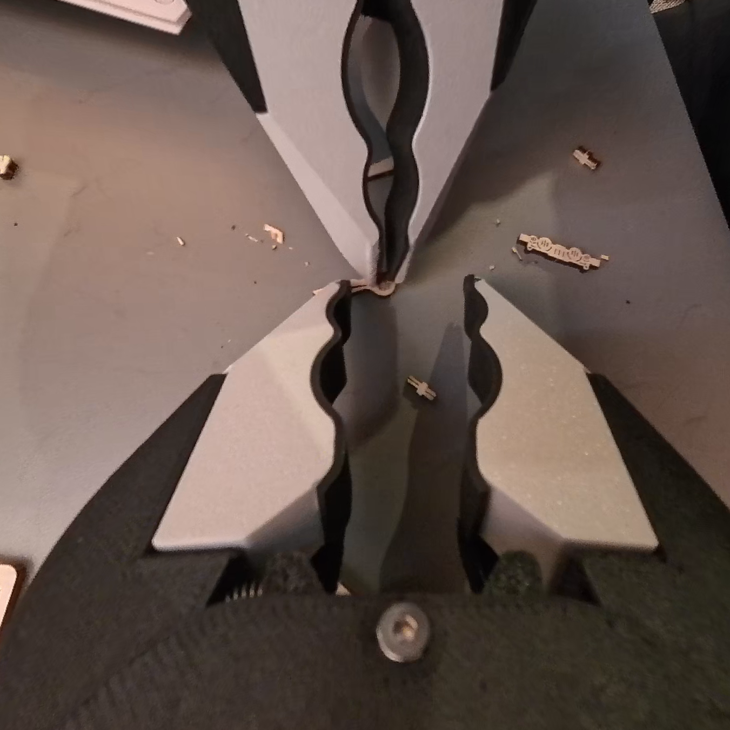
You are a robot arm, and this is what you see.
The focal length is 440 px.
point (66, 67) depth (from camera): 17.4cm
point (496, 182) depth estimate: 16.6cm
dist point (444, 402) to point (496, 182): 9.2cm
deeper of point (231, 402) and point (415, 322): point (415, 322)
straight-line distance point (415, 322) to point (66, 67): 17.0cm
estimated 3D distance, point (212, 502) to point (231, 402): 2.3cm
foreground pick, point (212, 502) vs point (433, 254): point (212, 502)
camera-to-point (444, 402) distance: 15.1cm
